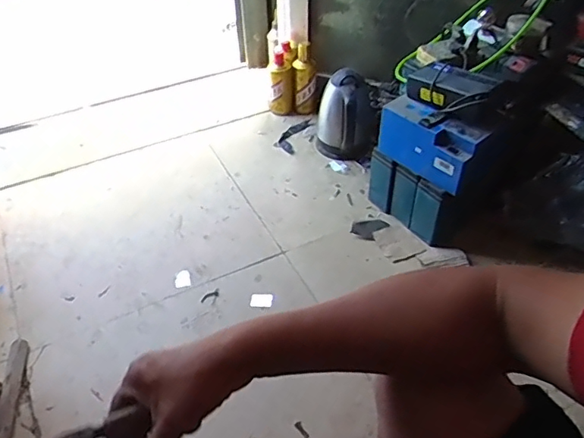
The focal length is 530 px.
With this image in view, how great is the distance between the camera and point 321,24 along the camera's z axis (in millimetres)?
1568

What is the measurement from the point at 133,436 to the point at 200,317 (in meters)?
0.68

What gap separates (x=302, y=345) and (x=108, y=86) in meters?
1.97

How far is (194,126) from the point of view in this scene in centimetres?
164.1

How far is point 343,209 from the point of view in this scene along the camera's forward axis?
1.38 metres

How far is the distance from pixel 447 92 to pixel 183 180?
28.91 inches

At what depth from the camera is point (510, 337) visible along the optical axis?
40.1cm

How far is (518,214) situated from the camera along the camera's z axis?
120.5 centimetres

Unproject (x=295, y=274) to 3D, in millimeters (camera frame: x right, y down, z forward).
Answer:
(8, 127, 1218)

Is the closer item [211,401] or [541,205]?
[211,401]

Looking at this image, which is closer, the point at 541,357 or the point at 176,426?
the point at 541,357

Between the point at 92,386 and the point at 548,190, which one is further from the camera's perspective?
the point at 548,190

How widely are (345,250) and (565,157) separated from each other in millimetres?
511

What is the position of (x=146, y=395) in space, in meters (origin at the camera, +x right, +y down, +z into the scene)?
(-0.126, 0.153, 0.464)

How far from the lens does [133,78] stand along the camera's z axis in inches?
86.46

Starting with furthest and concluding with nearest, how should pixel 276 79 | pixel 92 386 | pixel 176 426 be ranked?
pixel 276 79 > pixel 92 386 > pixel 176 426

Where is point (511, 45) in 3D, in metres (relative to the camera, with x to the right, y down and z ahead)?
(0.475, -0.377, 1.157)

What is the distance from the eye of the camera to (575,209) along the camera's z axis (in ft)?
3.81

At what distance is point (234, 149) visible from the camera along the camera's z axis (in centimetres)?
154.0

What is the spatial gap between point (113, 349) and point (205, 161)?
61.0 centimetres

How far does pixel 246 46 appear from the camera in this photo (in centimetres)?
183.1

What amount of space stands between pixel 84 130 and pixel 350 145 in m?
0.81

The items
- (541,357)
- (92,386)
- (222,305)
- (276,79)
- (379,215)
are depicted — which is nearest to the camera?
(541,357)
